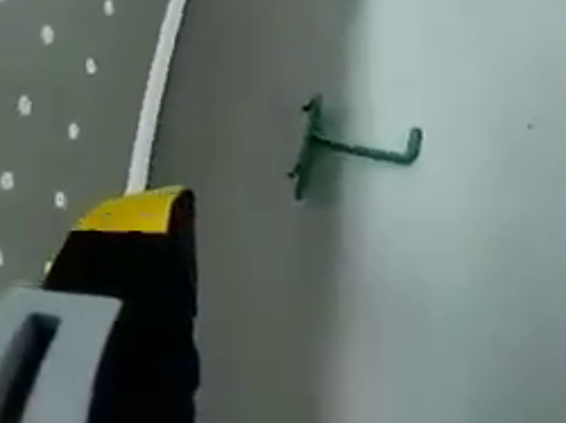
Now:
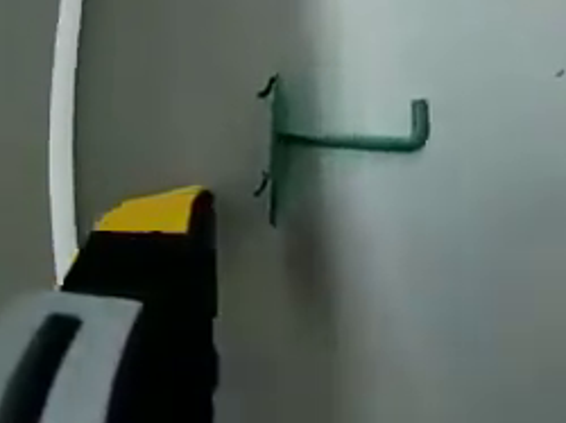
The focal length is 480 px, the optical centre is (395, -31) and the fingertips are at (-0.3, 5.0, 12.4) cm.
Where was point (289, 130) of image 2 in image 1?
[318, 135]
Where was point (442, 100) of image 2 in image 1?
[434, 131]
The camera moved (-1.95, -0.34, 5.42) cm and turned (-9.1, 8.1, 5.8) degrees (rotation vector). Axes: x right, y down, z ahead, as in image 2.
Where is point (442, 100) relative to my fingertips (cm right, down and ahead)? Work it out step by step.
Match in image 1: (434, 131)
Lens distortion: small
Corrected for the turn = (434, 131) rotated by (9.1, -8.1, -5.8) degrees = (378, 48)
Parallax in x = 378 − 442 = -64 px
Pixels from centre = 378 − 395 = -17 px
Depth = (focal length × move right − pixels from centre × move ahead) / parallax = (480 × (-1.95) − (-17) × 5.42) / (-64) = (-936 − (-92.14)) / (-64) = -843.86 / (-64) = 13.2 cm
Right of the camera = (x − centre x) × depth / focal length = (442 − 395) × 13.2 / 480 = 1.3 cm
Down from the camera = (y − centre y) × depth / focal length = (100 − (-31)) × 13.2 / 480 = 3.6 cm
Offset = (right, down, depth) − fingertips = (1.3, 3.6, 13.2) − (-0.3, 5.0, 12.4) = (1.6, -1.4, 0.8) cm
Is that point where the fingertips would close? maybe
